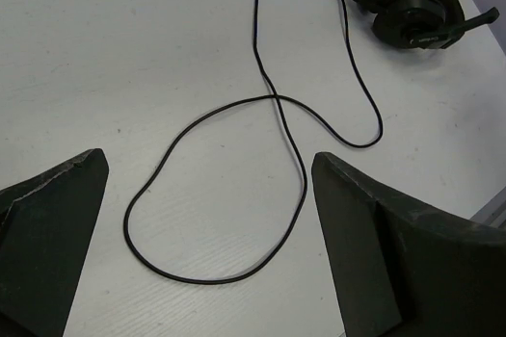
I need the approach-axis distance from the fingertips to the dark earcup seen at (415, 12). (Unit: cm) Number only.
30.5
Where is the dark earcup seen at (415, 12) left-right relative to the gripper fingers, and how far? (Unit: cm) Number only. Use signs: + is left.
-23.8
